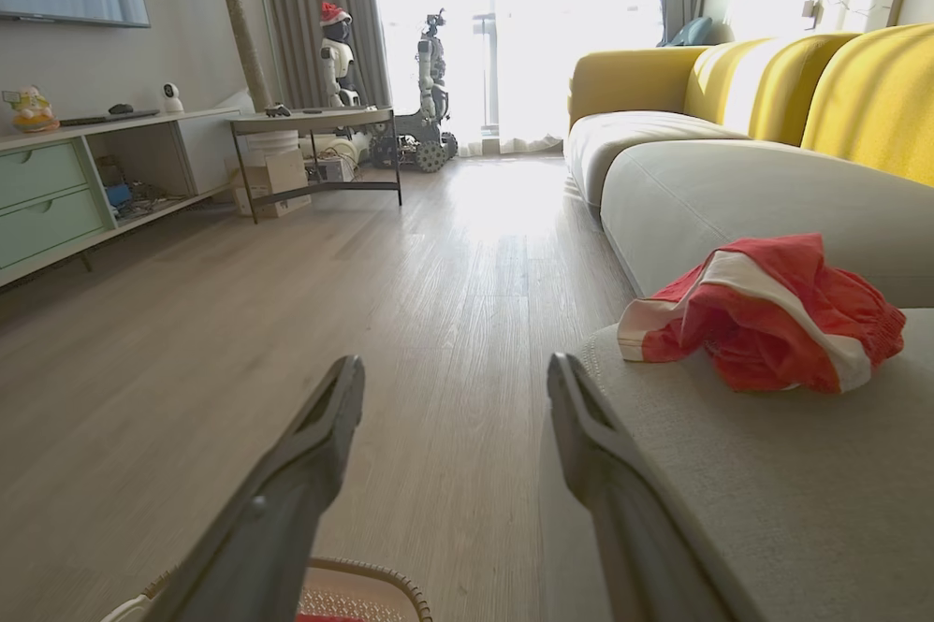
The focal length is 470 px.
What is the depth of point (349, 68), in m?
3.109
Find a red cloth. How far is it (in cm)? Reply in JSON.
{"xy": [792, 324], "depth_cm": 28.0}
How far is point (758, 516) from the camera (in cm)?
26.5
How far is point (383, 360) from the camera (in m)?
1.092
